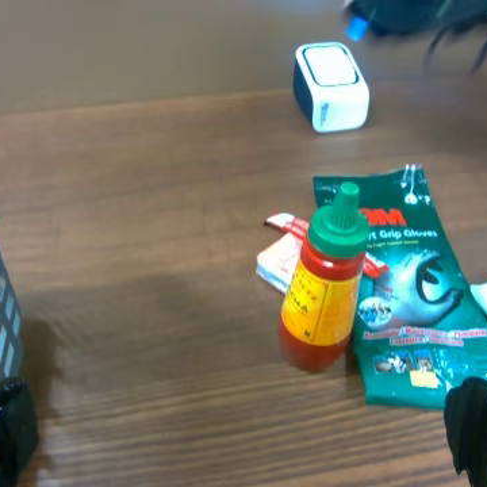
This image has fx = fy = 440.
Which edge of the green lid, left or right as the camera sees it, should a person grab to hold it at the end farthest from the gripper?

right

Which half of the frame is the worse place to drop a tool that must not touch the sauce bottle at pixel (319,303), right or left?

right

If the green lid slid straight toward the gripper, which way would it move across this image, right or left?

left

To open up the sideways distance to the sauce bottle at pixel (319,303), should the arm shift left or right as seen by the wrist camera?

left

